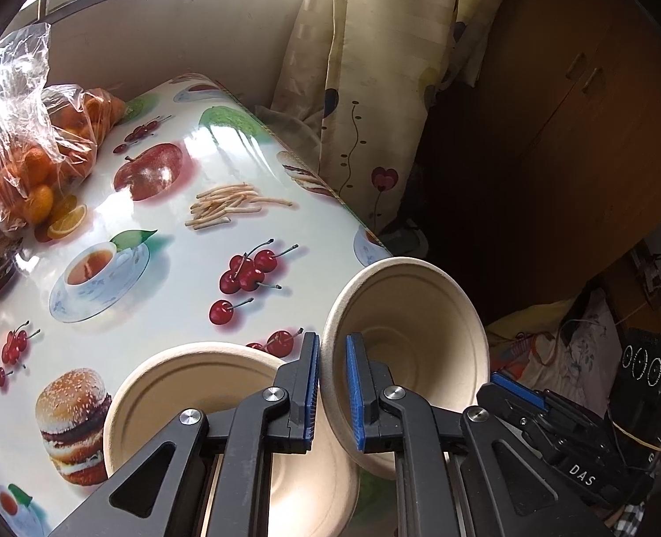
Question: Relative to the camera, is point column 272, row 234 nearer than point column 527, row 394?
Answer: No

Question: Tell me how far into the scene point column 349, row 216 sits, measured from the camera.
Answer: Looks like 25.1 cm.

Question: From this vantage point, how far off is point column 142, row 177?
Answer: Estimated at 21.7 cm.

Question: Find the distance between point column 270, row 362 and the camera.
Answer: Approximately 12.6 cm.

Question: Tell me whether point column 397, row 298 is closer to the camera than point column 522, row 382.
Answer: Yes

